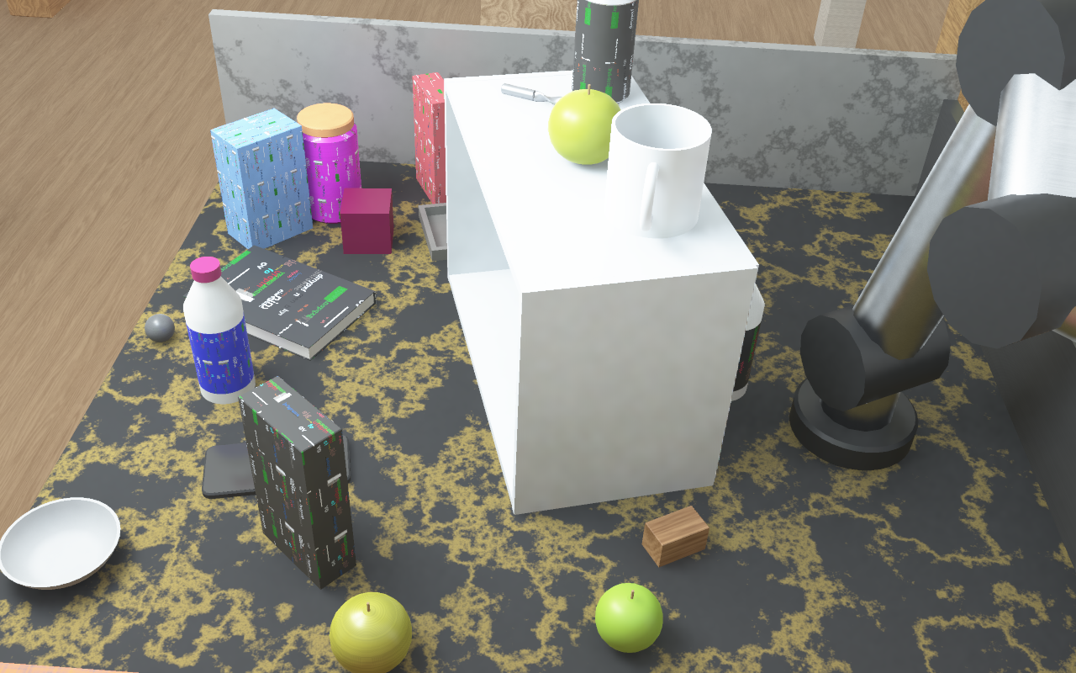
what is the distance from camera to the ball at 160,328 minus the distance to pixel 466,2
-114.5 in
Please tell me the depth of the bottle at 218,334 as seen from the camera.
44.8 in
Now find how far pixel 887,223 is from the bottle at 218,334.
37.8 in
